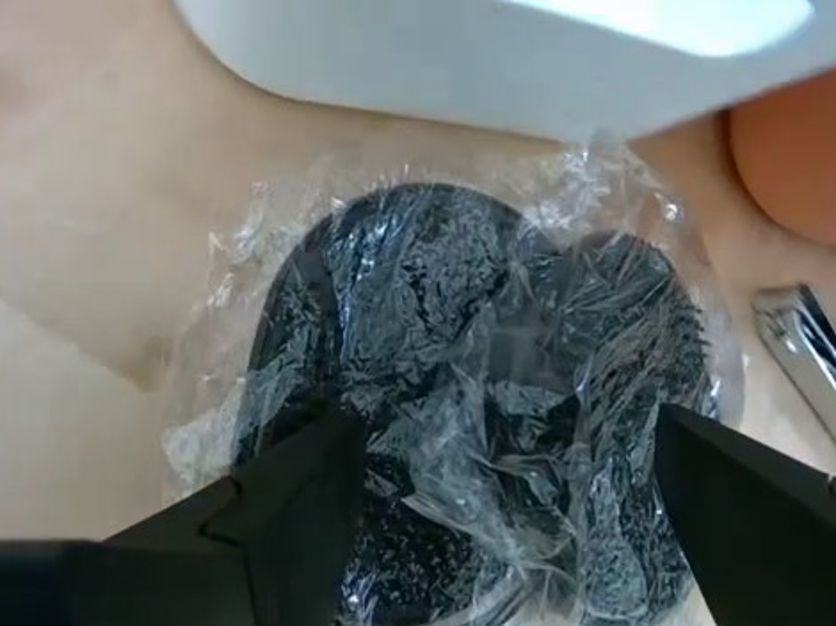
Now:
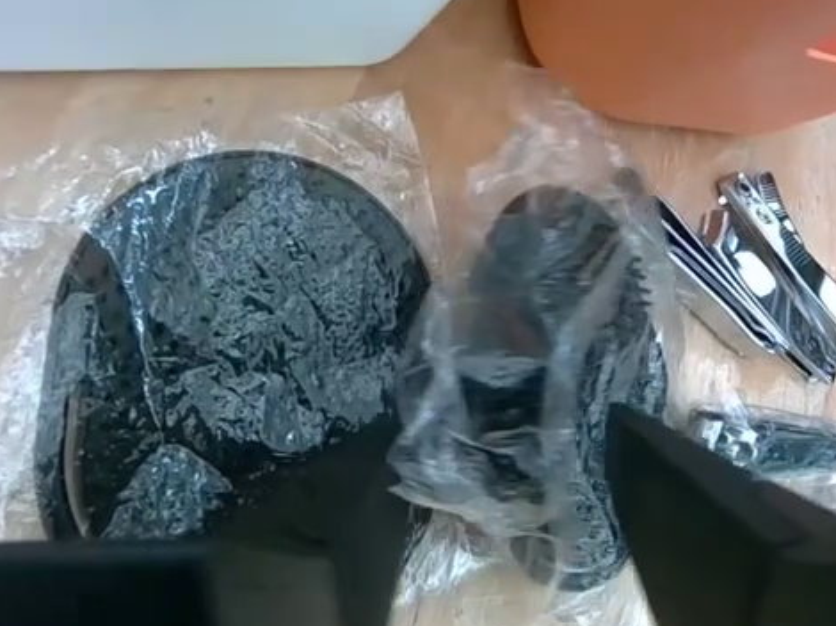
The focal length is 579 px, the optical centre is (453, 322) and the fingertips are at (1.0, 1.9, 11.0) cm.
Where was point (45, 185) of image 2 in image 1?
[305, 189]
